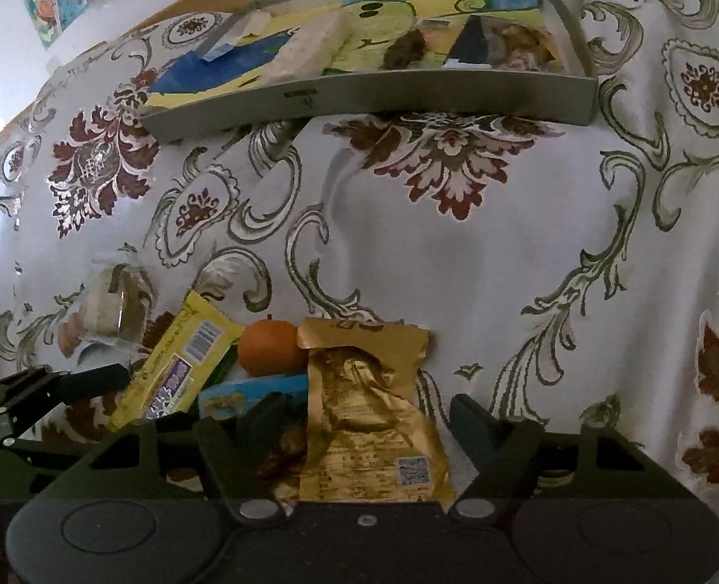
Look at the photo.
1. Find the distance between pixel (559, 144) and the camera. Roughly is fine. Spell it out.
Seventeen centimetres.
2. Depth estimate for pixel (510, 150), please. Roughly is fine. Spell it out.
Seventeen centimetres.
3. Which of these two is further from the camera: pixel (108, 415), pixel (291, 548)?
Pixel (108, 415).
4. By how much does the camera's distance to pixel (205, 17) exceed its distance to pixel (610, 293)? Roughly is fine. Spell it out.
Eighteen centimetres.
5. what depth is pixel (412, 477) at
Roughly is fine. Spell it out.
Thirteen centimetres.
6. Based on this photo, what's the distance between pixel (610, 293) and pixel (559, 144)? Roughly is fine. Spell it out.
Eight centimetres.
